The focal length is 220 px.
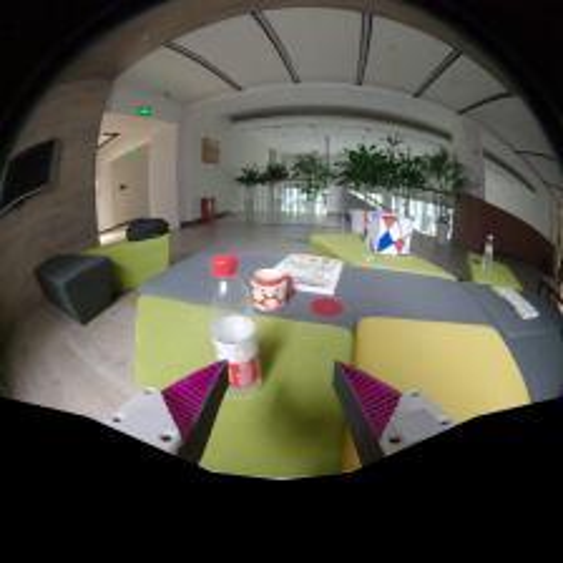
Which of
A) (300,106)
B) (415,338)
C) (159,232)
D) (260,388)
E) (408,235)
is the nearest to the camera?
(260,388)

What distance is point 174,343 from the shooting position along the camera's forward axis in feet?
1.47

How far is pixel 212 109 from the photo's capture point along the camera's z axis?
156.34 inches

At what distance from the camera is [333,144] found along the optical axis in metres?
6.89

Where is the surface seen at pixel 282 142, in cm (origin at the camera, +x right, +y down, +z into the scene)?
(3.3, -534.7, 726.9)

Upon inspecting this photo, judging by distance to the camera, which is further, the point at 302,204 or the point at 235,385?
the point at 302,204

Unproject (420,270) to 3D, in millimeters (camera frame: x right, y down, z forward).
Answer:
(659, -51, 893)

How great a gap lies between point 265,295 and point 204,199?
16.867 feet

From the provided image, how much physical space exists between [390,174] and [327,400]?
160.59 inches

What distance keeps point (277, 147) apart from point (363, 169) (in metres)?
5.60

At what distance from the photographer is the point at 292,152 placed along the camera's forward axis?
24.493 feet

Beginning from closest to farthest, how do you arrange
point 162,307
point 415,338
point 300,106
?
point 415,338
point 162,307
point 300,106

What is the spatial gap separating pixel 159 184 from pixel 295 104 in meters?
3.73

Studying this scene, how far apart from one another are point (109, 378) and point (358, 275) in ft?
3.97

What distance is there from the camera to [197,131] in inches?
160.61

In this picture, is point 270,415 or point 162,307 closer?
point 270,415

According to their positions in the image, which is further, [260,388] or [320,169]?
[320,169]

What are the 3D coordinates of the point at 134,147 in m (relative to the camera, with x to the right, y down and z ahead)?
(-4.299, -3.901, 4.332)

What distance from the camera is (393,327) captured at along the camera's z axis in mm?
439

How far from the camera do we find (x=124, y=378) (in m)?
0.72

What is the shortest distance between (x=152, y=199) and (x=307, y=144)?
19.667 feet

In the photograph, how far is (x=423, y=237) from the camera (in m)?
4.04

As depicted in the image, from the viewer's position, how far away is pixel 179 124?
11.529 feet
